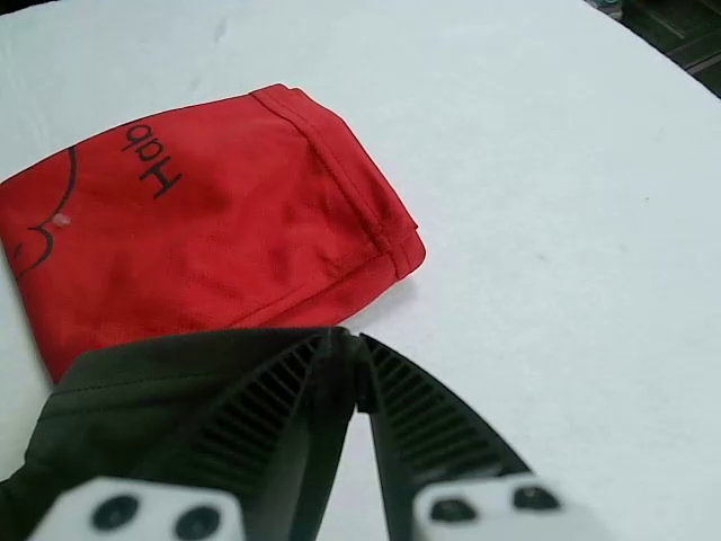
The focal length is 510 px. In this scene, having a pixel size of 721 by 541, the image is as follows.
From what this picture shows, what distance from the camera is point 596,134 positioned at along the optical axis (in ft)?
1.015

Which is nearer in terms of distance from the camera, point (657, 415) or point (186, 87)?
point (657, 415)

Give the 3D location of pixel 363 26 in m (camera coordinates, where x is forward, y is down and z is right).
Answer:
(0.344, -0.165, -0.006)

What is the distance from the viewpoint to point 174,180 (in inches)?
9.28

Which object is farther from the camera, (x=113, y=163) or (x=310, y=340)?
(x=113, y=163)

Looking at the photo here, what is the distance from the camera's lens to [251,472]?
85 mm

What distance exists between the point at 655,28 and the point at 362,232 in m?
1.814

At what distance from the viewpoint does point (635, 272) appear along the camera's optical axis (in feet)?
0.863

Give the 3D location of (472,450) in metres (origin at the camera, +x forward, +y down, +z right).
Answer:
(0.090, 0.032, 0.018)

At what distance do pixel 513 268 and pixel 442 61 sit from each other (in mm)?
157

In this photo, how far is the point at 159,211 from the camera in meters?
0.231

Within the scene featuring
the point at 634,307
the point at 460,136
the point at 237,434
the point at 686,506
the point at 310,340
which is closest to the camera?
the point at 237,434

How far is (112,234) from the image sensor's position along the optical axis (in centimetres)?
22.7

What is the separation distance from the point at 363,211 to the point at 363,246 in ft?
0.052

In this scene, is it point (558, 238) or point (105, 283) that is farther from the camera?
point (558, 238)

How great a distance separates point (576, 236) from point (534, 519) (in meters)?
0.224

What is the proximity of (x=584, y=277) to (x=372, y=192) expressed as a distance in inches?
4.63

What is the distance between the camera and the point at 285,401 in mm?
107

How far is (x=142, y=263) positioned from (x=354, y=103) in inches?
6.30

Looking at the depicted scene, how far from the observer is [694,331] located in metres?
0.248

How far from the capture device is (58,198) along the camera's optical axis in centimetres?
23.8

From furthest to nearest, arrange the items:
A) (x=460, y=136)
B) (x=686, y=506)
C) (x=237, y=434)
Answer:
(x=460, y=136) > (x=686, y=506) > (x=237, y=434)

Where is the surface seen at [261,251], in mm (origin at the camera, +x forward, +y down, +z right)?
(223, -8, -48)
